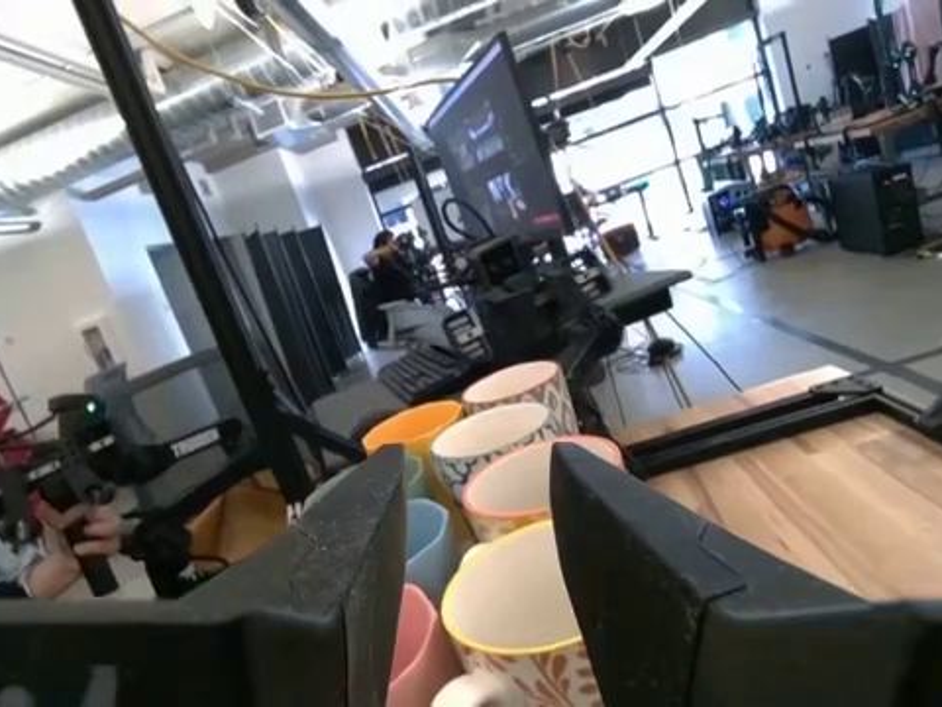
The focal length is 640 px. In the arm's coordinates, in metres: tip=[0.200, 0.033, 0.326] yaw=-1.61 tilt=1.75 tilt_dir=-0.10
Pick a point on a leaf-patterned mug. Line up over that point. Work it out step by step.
Leaf-patterned mug: at (511, 621)
Where the gripper would land: below the image
Offset right in the image ≈ -0.012 m
Offset up in the image ≈ 0.107 m
Image right, in the arm's axes = (cos(yaw), sin(yaw)) = (cos(-1.61), sin(-1.61)) = (-0.039, -0.999)
Image up, in the arm's axes = (-sin(yaw), cos(yaw)) = (0.999, -0.039)
Move = offset right · image right + offset up · image up = -0.012 · (-0.039, -0.999) + 0.107 · (0.999, -0.039) = (0.107, 0.008) m
Goal = tip + move = (0.200, 0.033) + (0.107, 0.008) = (0.307, 0.041) m
Length of the move = √(0.107² + 0.008²) = 0.107 m
Lined up before the move (within 0.02 m)? 0.107 ≥ 0.02, so no
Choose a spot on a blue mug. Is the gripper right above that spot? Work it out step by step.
Blue mug: at (432, 552)
Where the gripper would land: below the image
Offset right in the image ≈ -0.042 m
Offset up in the image ≈ 0.188 m
Image right, in the arm's axes = (cos(yaw), sin(yaw)) = (cos(-1.61), sin(-1.61)) = (-0.039, -0.999)
Image up, in the arm's axes = (-sin(yaw), cos(yaw)) = (0.999, -0.039)
Move = offset right · image right + offset up · image up = -0.042 · (-0.039, -0.999) + 0.188 · (0.999, -0.039) = (0.189, 0.035) m
Goal = tip + move = (0.200, 0.033) + (0.189, 0.035) = (0.389, 0.068) m
Length of the move = √(0.189² + 0.035²) = 0.192 m
Lined up (within 0.02 m)? 0.192 ≥ 0.02, so no
